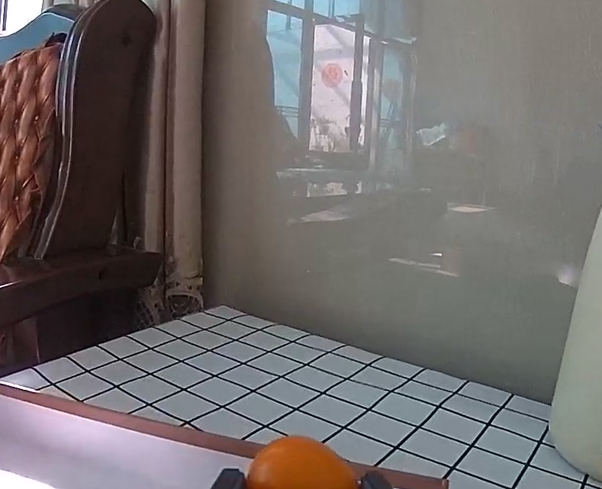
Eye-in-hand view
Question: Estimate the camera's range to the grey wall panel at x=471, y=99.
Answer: 54.2 centimeters

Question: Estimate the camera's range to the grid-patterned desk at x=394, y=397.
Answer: 49.3 centimeters

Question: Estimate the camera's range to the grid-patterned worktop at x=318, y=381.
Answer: 51.7 centimeters

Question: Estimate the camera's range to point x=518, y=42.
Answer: 50.4 centimeters

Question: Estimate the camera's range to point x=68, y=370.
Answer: 50.5 centimeters

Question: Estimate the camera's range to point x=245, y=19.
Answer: 69.8 centimeters

